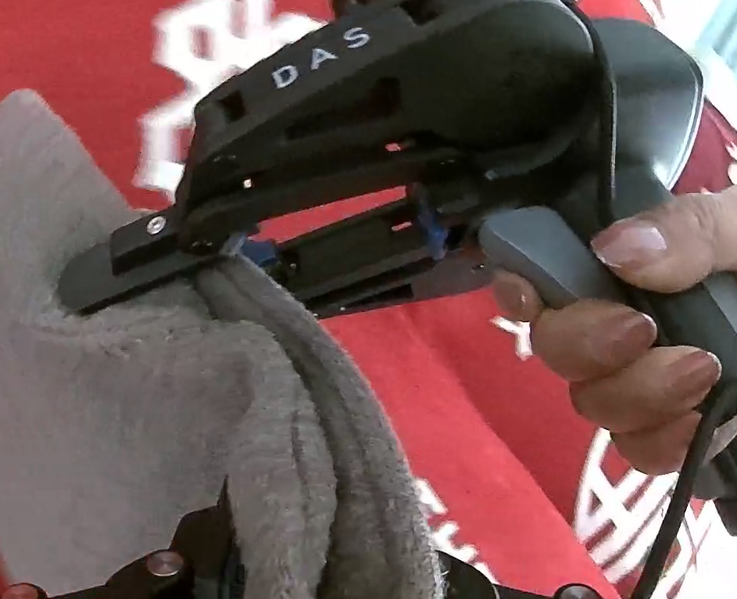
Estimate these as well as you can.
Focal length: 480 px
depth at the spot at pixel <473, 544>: 31.1 cm
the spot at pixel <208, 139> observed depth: 9.4 cm
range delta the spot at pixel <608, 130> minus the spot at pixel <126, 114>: -18.2 cm
